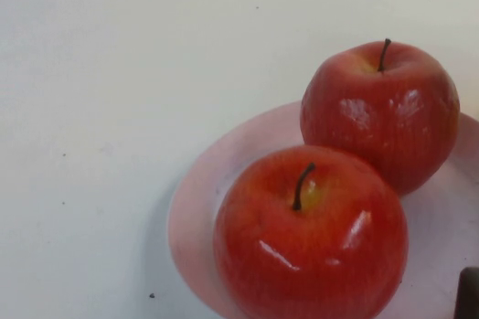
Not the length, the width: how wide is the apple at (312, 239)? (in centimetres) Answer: 8.0 centimetres
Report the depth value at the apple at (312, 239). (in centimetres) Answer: 20.7 centimetres
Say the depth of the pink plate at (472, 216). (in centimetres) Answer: 28.9 centimetres
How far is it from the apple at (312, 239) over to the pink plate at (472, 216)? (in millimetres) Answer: 119 millimetres
